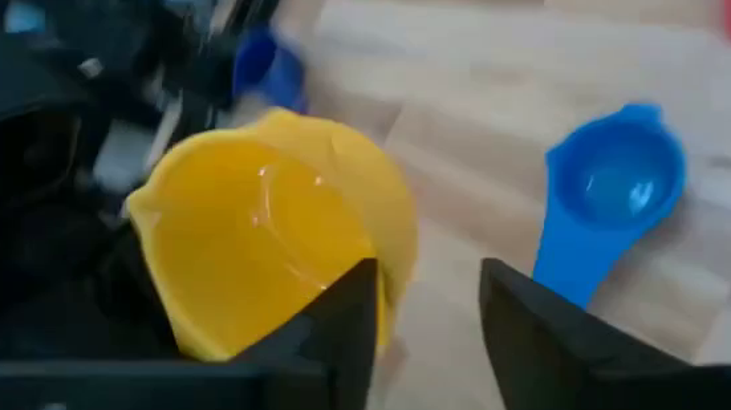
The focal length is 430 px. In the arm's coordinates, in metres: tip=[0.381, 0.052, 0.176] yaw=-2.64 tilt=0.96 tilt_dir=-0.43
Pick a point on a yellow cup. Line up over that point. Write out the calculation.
Yellow cup: at (271, 202)
Spot straight below the gripper: (619, 327)
Gap right in the picture ≈ -0.057 m
Gap up in the picture ≈ 0.031 m
Picture right, in the arm's axes = (cos(yaw), sin(yaw)) = (cos(-2.64), sin(-2.64)) = (-0.877, -0.481)
Picture up, in the arm's axes = (-sin(yaw), cos(yaw)) = (0.481, -0.877)
Move = gap right × picture right + gap up × picture up = -0.057 × (-0.877, -0.481) + 0.031 × (0.481, -0.877) = (0.065, 0.000) m
New position = tip + move = (0.381, 0.052) + (0.065, 0.000) = (0.446, 0.052) m
Length of the move = √(0.065² + 0.000²) = 0.065 m
Lined up before the move (within 0.02 m)? 0.065 ≥ 0.02, so no
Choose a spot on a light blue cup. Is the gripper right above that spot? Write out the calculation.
Light blue cup: at (616, 166)
Spot straight below the gripper: (619, 327)
Gap right in the picture ≈ 0.016 m
Gap up in the picture ≈ 0.092 m
Picture right, in the arm's axes = (cos(yaw), sin(yaw)) = (cos(-2.64), sin(-2.64)) = (-0.877, -0.481)
Picture up, in the arm's axes = (-sin(yaw), cos(yaw)) = (0.481, -0.877)
Move = gap right × picture right + gap up × picture up = 0.016 × (-0.877, -0.481) + 0.092 × (0.481, -0.877) = (0.030, -0.088) m
New position = tip + move = (0.381, 0.052) + (0.030, -0.088) = (0.411, -0.036) m
Length of the move = √(0.030² + (-0.088)²) = 0.093 m
Lined up (within 0.02 m)? 0.093 ≥ 0.02, so no
